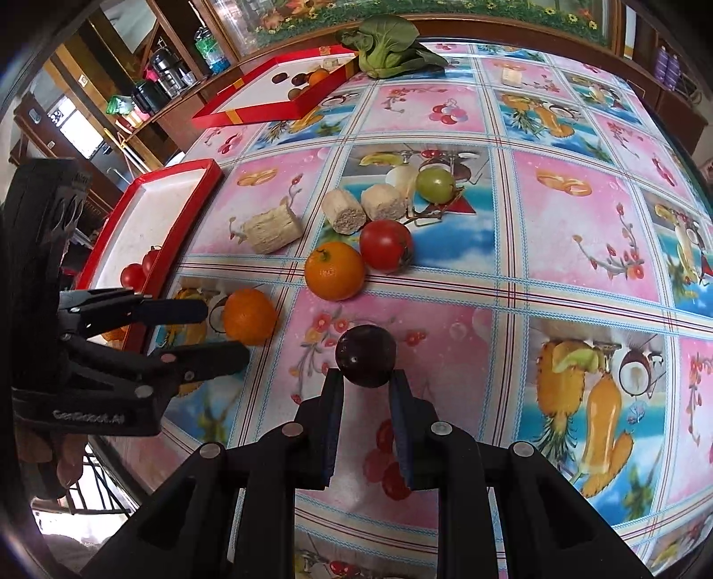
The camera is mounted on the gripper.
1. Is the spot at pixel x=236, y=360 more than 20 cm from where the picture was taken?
No
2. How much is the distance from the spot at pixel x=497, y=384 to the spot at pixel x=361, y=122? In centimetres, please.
They're about 27.3 cm apart.
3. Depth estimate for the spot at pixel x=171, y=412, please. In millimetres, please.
Around 168 mm.
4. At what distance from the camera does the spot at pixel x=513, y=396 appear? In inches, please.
The spot at pixel x=513, y=396 sits about 4.9 in away.
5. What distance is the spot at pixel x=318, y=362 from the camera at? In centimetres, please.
Close to 15.7 cm.
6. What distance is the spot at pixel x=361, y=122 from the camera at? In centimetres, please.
It's about 24.3 cm away.
